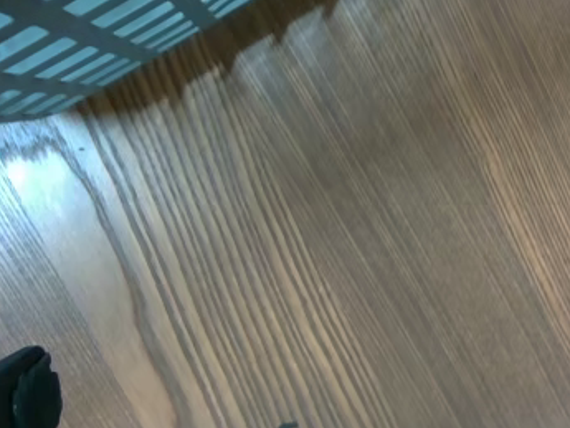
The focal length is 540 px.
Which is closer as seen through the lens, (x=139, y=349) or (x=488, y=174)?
(x=488, y=174)

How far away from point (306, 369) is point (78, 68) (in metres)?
0.23

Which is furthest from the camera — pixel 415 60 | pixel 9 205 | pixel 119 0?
pixel 9 205

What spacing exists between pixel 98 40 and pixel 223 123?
0.13 meters

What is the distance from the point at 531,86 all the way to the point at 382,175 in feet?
0.36

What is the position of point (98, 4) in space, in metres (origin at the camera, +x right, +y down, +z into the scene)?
(-0.062, -0.070, 0.180)

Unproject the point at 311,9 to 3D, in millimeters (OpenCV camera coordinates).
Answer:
(17, -129, 332)

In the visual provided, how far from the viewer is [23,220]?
1.166 feet

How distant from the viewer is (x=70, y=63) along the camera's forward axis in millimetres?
231

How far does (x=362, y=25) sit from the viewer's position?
331 mm

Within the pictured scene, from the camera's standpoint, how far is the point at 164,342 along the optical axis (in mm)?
357

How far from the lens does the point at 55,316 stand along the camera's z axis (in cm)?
36.0

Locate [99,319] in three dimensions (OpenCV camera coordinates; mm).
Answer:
(-118, 68, 359)

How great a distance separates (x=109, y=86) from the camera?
1.128 ft

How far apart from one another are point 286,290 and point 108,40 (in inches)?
7.42

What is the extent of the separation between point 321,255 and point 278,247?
28mm

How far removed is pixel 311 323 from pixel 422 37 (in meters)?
0.20

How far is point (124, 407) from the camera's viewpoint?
36.3cm

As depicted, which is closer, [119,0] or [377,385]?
[119,0]

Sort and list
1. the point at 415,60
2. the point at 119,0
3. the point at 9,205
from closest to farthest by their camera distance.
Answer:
the point at 119,0 → the point at 415,60 → the point at 9,205

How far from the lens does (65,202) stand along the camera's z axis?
35.3cm

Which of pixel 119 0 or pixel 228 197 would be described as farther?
pixel 228 197

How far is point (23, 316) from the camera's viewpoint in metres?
0.36
